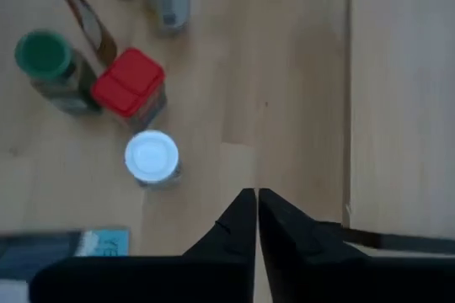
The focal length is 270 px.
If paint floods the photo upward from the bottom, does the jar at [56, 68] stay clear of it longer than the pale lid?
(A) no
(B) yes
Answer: (B) yes
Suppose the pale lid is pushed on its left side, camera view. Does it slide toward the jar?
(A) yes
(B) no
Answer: (B) no
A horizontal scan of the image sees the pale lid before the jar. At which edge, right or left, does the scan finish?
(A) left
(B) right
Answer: (A) left
